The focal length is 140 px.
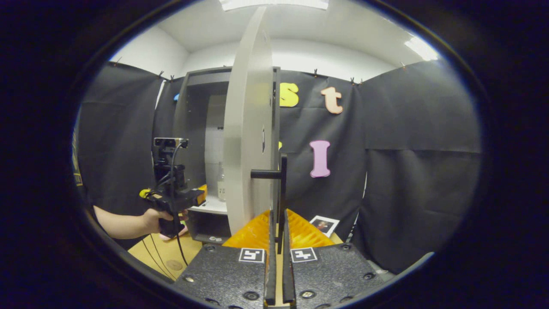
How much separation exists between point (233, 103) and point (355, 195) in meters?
1.330

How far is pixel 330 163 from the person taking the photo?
42.45 inches

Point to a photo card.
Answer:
(324,224)

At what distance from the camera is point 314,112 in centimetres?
104.5

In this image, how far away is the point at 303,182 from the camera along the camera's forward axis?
107.2cm

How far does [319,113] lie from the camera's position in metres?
1.047

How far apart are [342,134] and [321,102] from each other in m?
0.364

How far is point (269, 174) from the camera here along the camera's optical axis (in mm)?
133

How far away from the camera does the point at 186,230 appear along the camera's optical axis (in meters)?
0.550

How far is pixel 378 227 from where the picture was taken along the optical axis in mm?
883

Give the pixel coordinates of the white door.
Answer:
(248, 128)

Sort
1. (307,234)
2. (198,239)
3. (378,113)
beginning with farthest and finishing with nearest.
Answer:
1. (378,113)
2. (198,239)
3. (307,234)

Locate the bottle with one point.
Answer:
(221, 182)

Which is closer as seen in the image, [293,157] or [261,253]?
[261,253]

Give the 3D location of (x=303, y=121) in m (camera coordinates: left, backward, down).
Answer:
(-0.246, -1.048, -0.413)

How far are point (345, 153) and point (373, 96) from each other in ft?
2.343

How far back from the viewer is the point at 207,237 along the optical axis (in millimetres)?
480

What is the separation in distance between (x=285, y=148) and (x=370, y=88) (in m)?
1.106

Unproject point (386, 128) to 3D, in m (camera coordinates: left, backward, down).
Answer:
(-0.946, -0.851, -0.372)

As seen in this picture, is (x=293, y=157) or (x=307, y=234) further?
(x=293, y=157)
